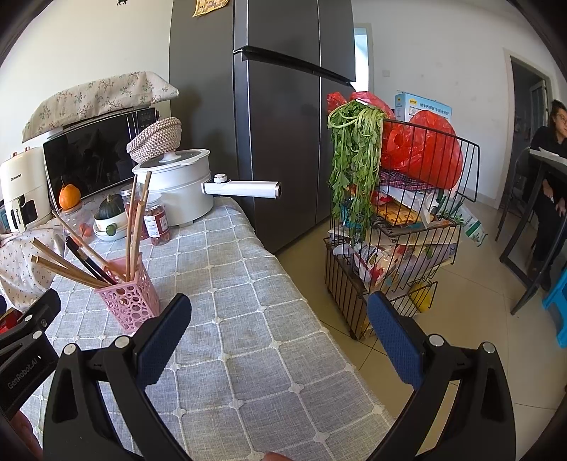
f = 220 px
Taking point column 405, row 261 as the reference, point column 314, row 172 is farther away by 54.7cm.
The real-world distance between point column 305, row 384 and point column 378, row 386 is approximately 41.9cm.
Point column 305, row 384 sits 21.6cm from the camera.
